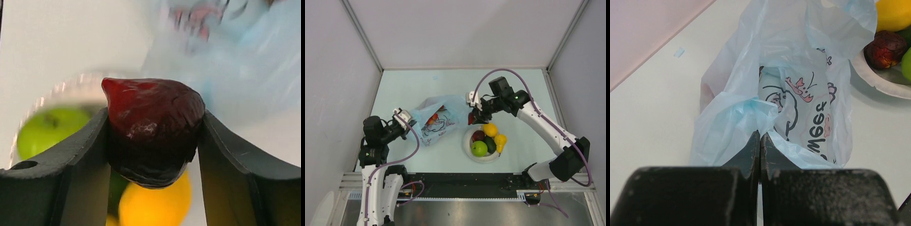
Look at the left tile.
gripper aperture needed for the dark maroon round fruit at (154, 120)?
About 4.1 cm
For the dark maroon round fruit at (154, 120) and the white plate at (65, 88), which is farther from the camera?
The white plate
